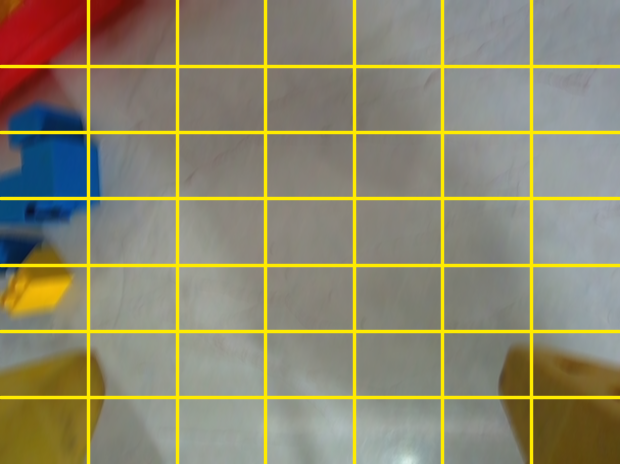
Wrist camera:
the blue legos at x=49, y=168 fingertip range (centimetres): 21.7
